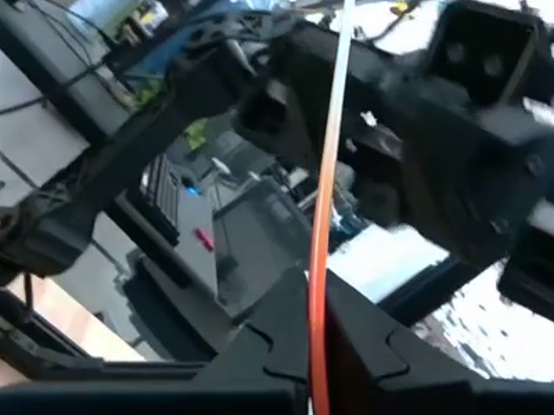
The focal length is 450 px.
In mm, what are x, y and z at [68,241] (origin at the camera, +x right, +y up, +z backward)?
(-209, -34, -445)

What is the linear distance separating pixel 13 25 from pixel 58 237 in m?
0.596

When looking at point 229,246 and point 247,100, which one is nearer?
point 247,100

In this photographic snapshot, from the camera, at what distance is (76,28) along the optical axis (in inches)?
43.85

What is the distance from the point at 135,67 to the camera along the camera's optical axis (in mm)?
858

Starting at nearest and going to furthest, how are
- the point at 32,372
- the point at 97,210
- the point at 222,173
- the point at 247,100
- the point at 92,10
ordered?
the point at 247,100 < the point at 97,210 < the point at 32,372 < the point at 92,10 < the point at 222,173

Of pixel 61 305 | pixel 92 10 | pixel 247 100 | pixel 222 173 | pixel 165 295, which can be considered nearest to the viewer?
pixel 247 100

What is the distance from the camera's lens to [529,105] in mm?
217

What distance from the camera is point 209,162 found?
3.643 m

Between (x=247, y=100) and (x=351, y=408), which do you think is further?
(x=247, y=100)

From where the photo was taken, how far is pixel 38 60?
830 mm

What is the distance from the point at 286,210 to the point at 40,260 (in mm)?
1620

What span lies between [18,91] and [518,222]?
3.544 meters

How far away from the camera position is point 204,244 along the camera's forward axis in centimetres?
122.1

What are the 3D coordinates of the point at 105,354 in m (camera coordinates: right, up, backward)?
(-0.246, -0.212, -0.638)

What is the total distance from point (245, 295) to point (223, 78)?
5.347 feet

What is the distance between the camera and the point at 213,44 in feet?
1.422

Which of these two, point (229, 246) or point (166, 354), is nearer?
point (166, 354)

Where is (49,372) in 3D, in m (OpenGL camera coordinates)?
(-0.259, -0.188, -0.501)

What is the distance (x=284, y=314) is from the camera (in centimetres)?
7.9

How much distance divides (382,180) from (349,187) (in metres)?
0.018

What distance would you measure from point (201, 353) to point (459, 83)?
157.9 cm

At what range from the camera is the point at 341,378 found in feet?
0.244
